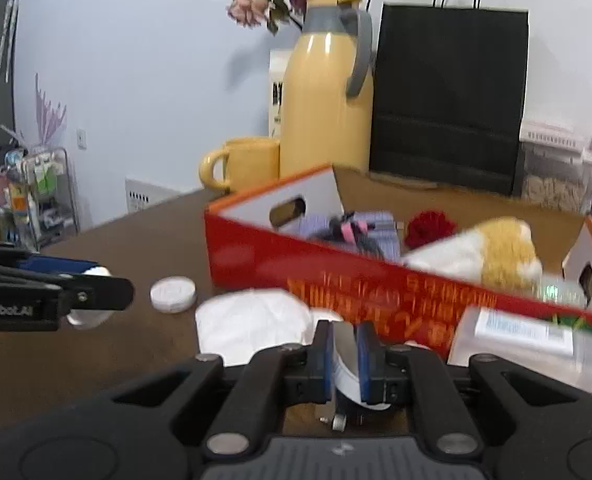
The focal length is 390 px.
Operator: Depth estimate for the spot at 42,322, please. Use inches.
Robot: 5
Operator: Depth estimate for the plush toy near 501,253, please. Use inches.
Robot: 10
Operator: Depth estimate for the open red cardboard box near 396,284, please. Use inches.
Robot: 10
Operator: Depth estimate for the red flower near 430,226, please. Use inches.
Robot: 16
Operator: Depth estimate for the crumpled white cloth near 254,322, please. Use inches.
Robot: 10
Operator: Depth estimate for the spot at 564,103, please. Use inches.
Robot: 21
